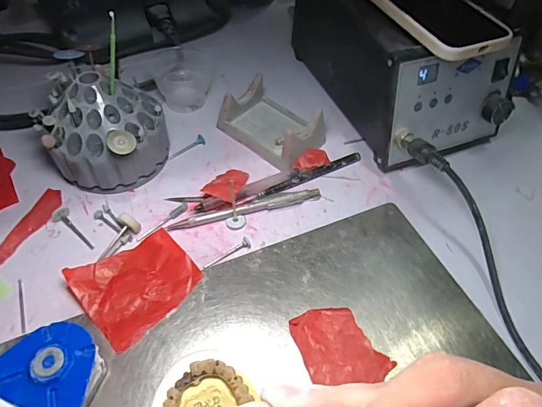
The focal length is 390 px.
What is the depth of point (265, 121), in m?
0.382
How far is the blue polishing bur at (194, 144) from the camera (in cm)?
39.8
